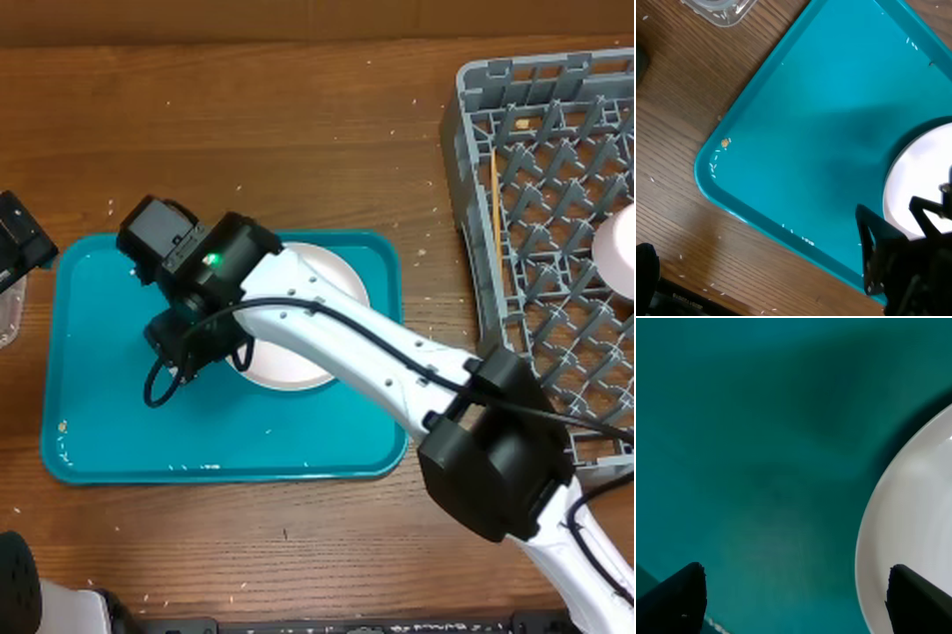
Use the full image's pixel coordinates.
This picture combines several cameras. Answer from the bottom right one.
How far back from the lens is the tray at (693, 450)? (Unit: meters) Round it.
Its depth is about 0.17 m.
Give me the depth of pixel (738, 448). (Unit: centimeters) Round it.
The depth is 16 cm.
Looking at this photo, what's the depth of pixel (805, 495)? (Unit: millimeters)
Pixel (805, 495) sits about 162 mm away.
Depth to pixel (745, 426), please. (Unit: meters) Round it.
Pixel (745, 426) sits about 0.16 m away.
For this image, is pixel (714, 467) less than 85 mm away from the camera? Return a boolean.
False
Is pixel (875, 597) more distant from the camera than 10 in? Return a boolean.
False
